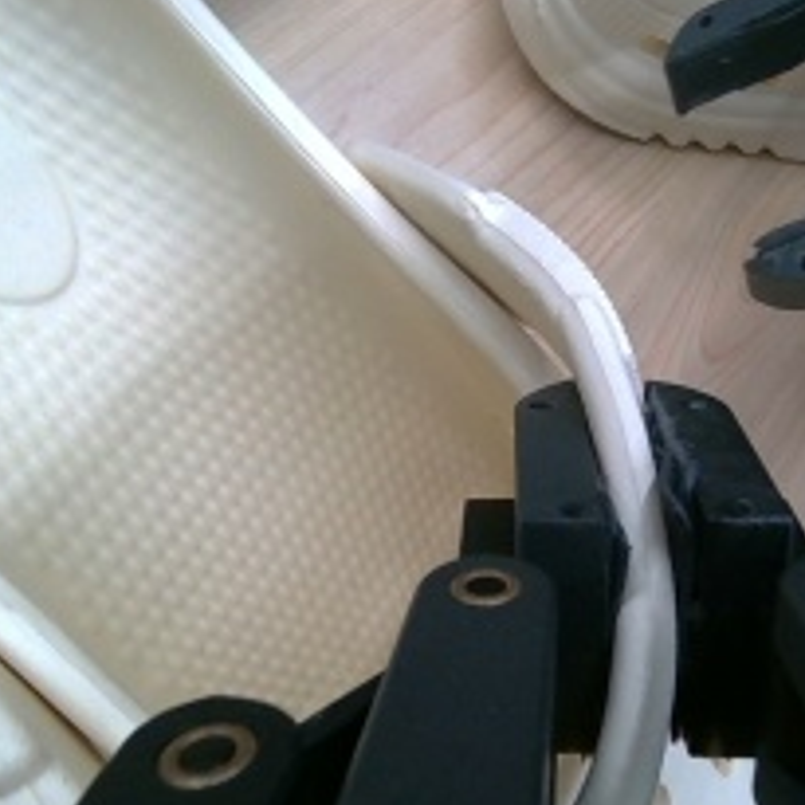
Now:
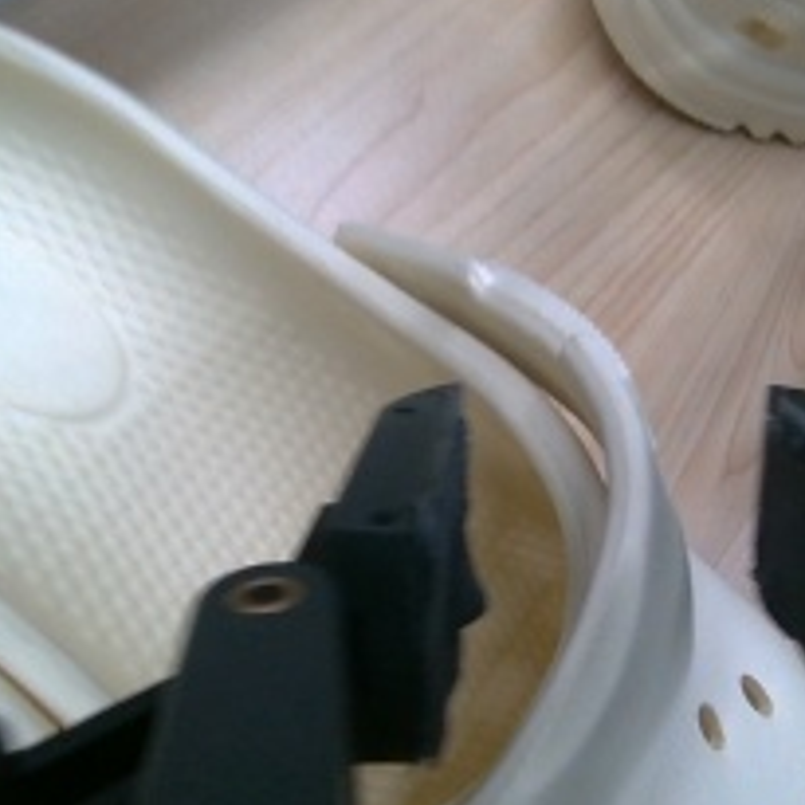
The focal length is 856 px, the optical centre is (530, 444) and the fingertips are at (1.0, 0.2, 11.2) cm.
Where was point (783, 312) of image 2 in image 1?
[695, 308]
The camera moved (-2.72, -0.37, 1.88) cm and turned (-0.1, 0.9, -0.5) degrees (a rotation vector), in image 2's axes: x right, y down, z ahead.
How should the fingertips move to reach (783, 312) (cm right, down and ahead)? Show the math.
Same point in image 1: (695, 308)
Lens distortion: small
With the camera's turn undone = (695, 308) rotated by (0.1, -0.9, 0.5) degrees = (682, 308)
Disparity in x = 682 - 783 = -101 px
Pixels from centre = 682 - 530 = 152 px
Depth = (focal length * move right - pixels from centre * move ahead) / disparity = (856 * (-2.72) - 152 * 1.88) / (-101) = (-2328.32 - 285.76) / (-101) = -2614.08 / (-101) = 25.9 cm
Right of the camera = (x - centre x) * depth / focal length = (783 - 530) * 25.9 / 856 = 7.7 cm
Down from the camera = (y - centre y) * depth / focal length = (312 - 444) * 25.9 / 856 = -4.0 cm
From the fingertips = (right, down, depth) - fingertips = (7.7, -4.0, 25.9) - (1.0, 0.2, 11.2) = (6.7, -4.2, 14.7) cm
Between the fingers? no
